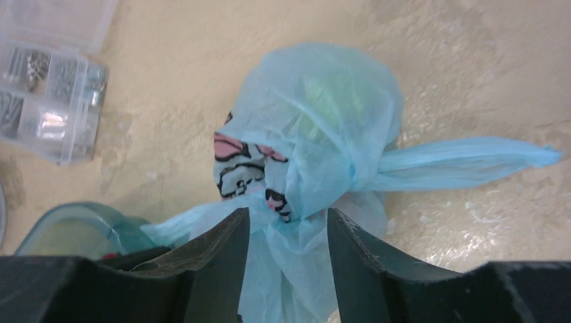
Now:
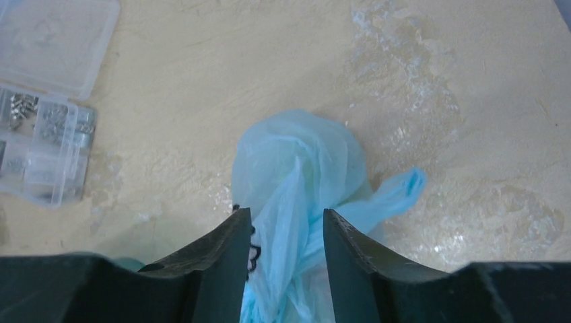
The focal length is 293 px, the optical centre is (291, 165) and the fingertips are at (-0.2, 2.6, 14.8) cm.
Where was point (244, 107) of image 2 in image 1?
[256, 55]
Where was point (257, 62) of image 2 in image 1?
[270, 6]
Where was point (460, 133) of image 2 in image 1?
[497, 72]
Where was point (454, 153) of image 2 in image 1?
[488, 96]
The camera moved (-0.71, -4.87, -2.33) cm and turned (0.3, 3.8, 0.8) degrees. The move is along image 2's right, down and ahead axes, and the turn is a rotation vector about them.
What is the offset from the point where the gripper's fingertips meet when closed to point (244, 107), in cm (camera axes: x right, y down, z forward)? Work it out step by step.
Match in image 1: (256, 55)
Lens distortion: small
With the camera's turn undone = (256, 55) rotated by (-0.3, -3.8, -0.8) degrees = (235, 56)
Disparity in y = 56 - 107 = -51 px
Pixels from centre = 56 - 165 = -109 px
Depth = (focal length * move down - pixels from centre * move ahead) / disparity = (293 * (-4.87) - (-109) * (-2.33)) / (-51) = (-1426.91 - 253.97) / (-51) = -1680.88 / (-51) = 33.0 cm
Right of the camera = (x - centre x) * depth / focal length = (244 - 291) * 33.0 / 293 = -5.3 cm
Down from the camera = (y - centre y) * depth / focal length = (107 - 165) * 33.0 / 293 = -6.5 cm
From the fingertips = (right, down, depth) - fingertips = (-5.3, -6.5, 33.0) - (-0.2, 2.6, 14.8) = (-5.1, -9.1, 18.2) cm
Between the fingers? no
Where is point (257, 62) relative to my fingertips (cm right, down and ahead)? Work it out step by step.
Match in image 1: (270, 6)
Lens distortion: small
With the camera's turn undone = (270, 6) rotated by (-0.3, -3.8, -0.8) degrees = (248, 7)
Disparity in y = 7 - 62 = -55 px
Pixels from centre = 7 - 165 = -158 px
Depth = (focal length * move down - pixels from centre * move ahead) / disparity = (293 * (-4.87) - (-158) * (-2.33)) / (-55) = (-1426.91 - 368.14) / (-55) = -1795.05 / (-55) = 32.6 cm
Right of the camera = (x - centre x) * depth / focal length = (257 - 291) * 32.6 / 293 = -3.8 cm
Down from the camera = (y - centre y) * depth / focal length = (62 - 165) * 32.6 / 293 = -11.5 cm
From the fingertips = (right, down, depth) - fingertips = (-3.8, -11.5, 32.6) - (-0.2, 2.6, 14.8) = (-3.6, -14.1, 17.8) cm
Between the fingers? no
